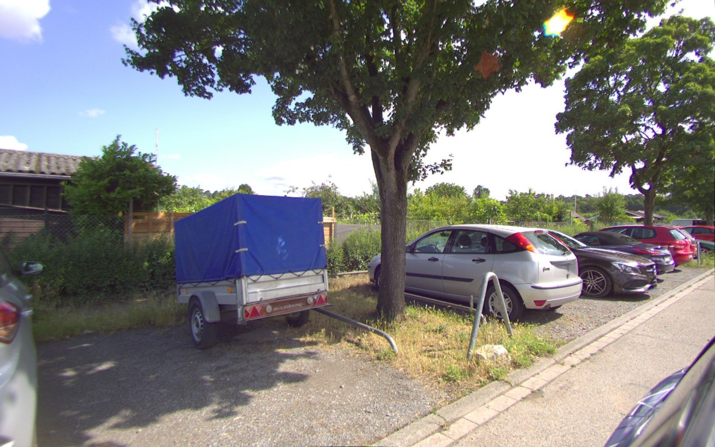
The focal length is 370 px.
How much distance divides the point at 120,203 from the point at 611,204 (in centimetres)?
4459

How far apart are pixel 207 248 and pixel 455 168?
366 centimetres

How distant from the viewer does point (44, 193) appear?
27.4ft

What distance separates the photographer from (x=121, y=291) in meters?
7.22

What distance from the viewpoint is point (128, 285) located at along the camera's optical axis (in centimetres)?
725

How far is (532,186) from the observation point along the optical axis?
109ft

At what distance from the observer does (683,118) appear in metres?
14.3

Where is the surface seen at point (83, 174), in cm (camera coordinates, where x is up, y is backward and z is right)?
(89, -758, -552)

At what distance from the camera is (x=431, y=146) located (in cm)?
672

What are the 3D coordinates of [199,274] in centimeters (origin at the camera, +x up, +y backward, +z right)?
(-68, -475, -197)

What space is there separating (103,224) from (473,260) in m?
7.44

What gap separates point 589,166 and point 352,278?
503 inches

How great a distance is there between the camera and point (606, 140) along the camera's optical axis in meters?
15.4

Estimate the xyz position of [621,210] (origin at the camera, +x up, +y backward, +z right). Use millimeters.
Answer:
(909, -38481, 27981)

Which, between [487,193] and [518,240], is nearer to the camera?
[518,240]

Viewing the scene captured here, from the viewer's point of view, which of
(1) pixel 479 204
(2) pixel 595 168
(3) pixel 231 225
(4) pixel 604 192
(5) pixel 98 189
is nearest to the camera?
(3) pixel 231 225

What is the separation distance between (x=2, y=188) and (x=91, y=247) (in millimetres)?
2976

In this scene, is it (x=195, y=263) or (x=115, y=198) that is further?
(x=115, y=198)

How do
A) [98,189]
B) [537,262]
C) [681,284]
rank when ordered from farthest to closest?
1. [681,284]
2. [98,189]
3. [537,262]

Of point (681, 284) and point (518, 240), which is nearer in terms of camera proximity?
point (518, 240)

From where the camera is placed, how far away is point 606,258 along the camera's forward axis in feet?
25.3

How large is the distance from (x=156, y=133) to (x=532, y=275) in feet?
60.7

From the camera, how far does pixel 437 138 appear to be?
6.51 metres
